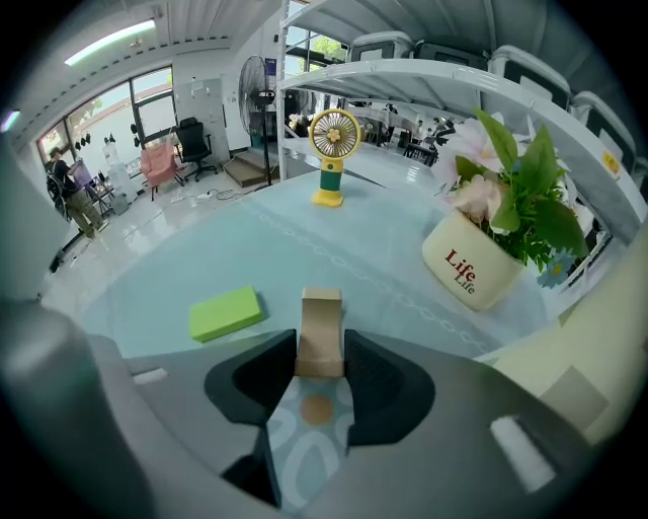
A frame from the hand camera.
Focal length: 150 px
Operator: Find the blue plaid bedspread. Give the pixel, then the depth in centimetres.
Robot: blue plaid bedspread not visible
Operator: The green block at (225, 312) — depth? In centimetres, please. Number only.
Robot: 10.7
Operator: Does the photo show a tan block? (yes/no)
Robot: yes
Operator: the yellow fan at (333, 142) or the spot at pixel (327, 270) nearer to camera
Robot: spot at pixel (327, 270)
